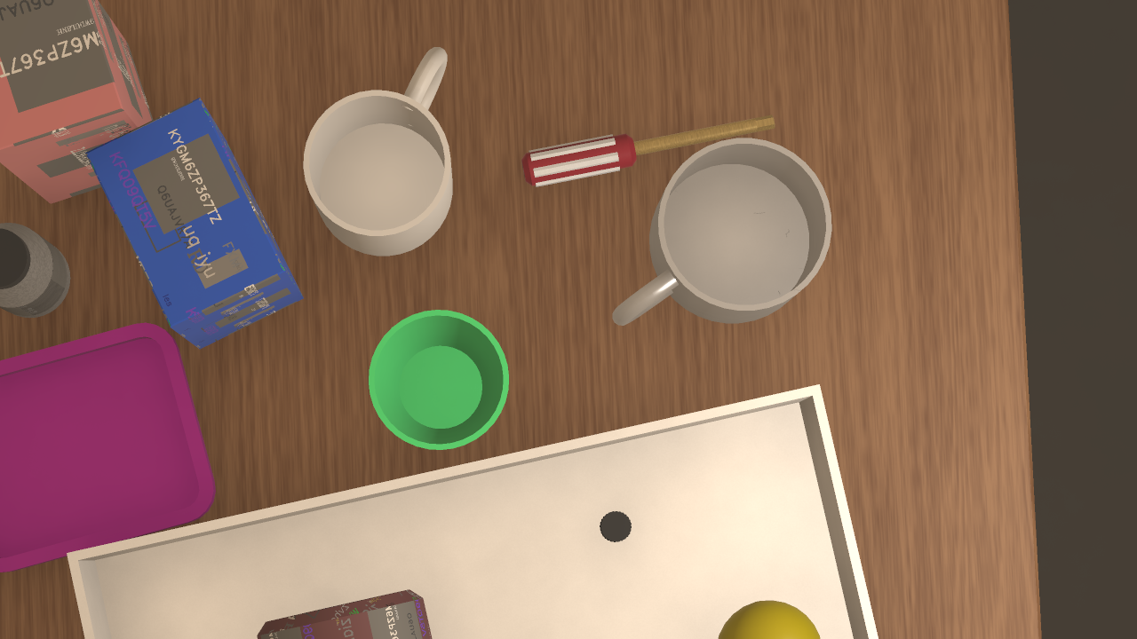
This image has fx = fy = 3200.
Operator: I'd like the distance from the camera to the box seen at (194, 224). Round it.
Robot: Seen from the camera, the box seen at (194, 224) lies at a depth of 5 feet.
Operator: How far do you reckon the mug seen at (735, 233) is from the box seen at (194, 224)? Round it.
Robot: The distance separating the mug seen at (735, 233) and the box seen at (194, 224) is roughly 1 foot.
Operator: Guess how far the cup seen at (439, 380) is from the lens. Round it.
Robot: By my estimate, the cup seen at (439, 380) is 6 feet from the camera.
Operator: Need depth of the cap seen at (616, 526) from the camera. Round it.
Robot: Looking through the camera, the cap seen at (616, 526) is about 6 feet away.
